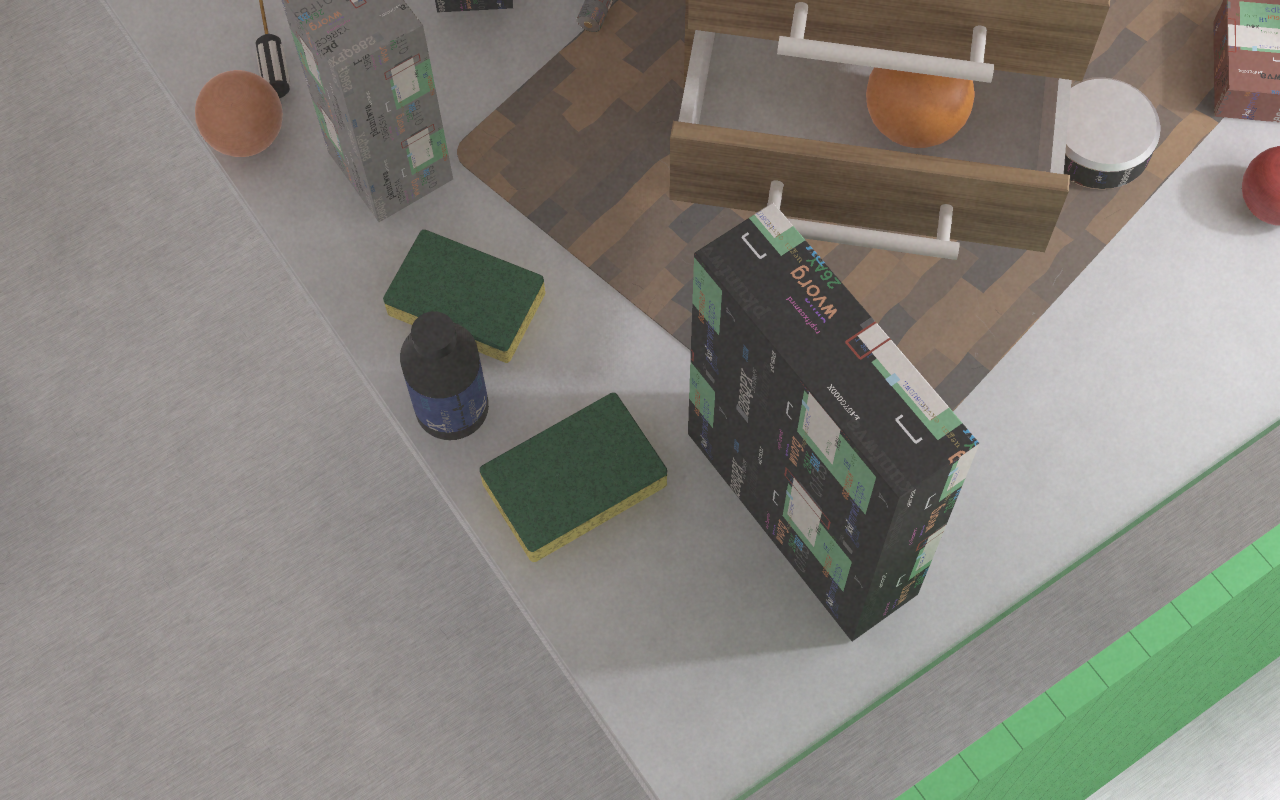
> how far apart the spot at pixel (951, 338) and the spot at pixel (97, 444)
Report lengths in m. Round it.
The spot at pixel (951, 338) and the spot at pixel (97, 444) sit about 1.3 m from each other.
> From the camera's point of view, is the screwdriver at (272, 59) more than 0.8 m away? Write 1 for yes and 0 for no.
1
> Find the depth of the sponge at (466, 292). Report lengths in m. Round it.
The sponge at (466, 292) has a depth from the camera of 1.4 m.
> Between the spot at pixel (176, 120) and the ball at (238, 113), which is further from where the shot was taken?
Between the ball at (238, 113) and the spot at pixel (176, 120), the one lying at greater depth is the spot at pixel (176, 120).
